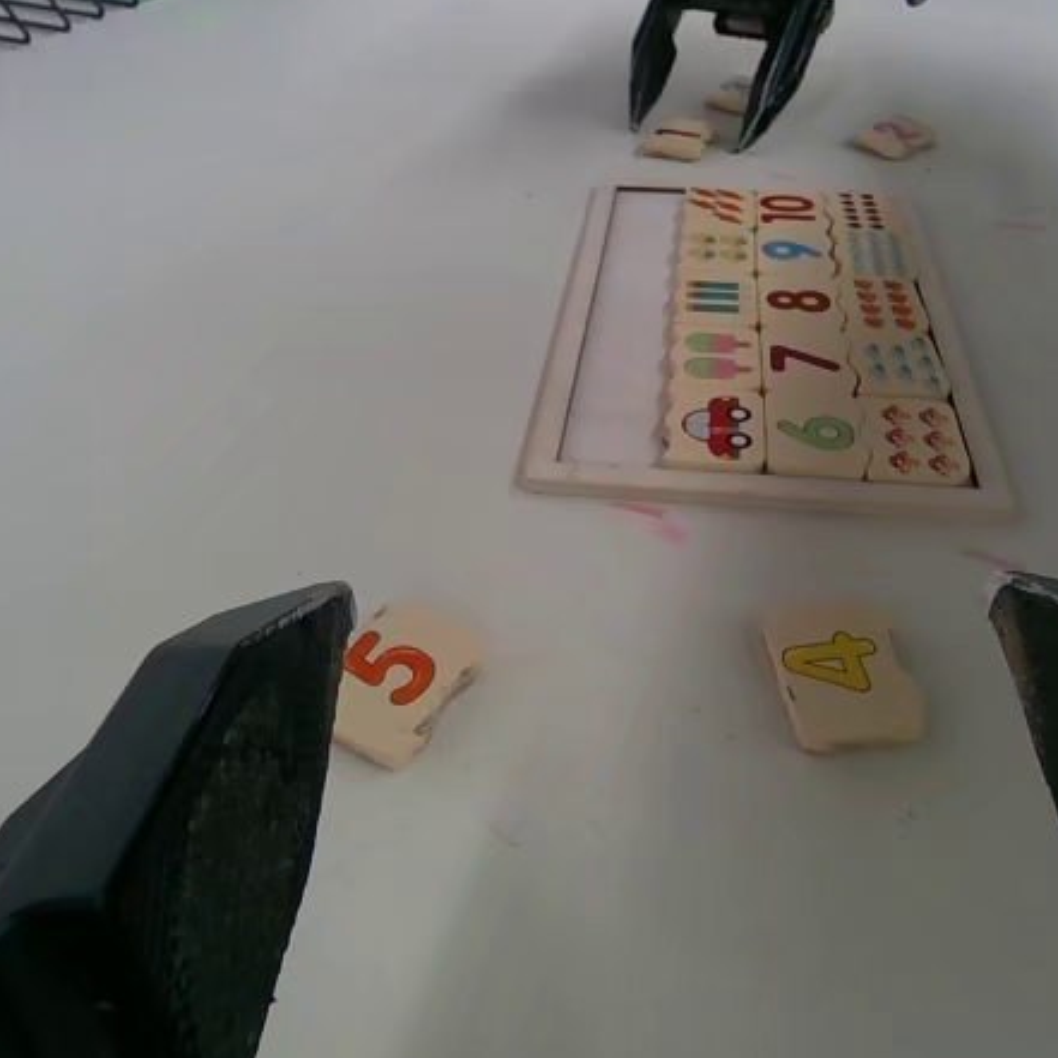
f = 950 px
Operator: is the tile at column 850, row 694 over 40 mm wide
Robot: no
